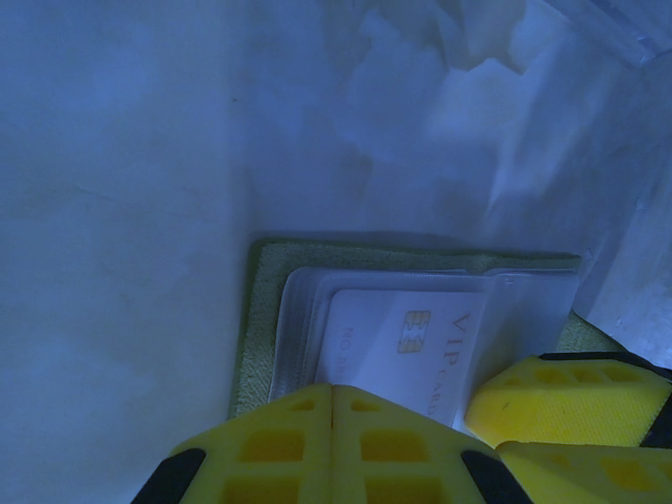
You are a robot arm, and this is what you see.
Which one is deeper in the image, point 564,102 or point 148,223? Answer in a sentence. Looking at point 148,223 and point 564,102, the one further back is point 564,102.
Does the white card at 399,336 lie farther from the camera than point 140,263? Yes.
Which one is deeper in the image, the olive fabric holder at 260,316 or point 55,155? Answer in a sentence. Given point 55,155 and the olive fabric holder at 260,316, the farther one from the lens is the olive fabric holder at 260,316.
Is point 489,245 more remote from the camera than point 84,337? Yes.
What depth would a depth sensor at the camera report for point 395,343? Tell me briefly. Looking through the camera, point 395,343 is about 10.5 cm away.
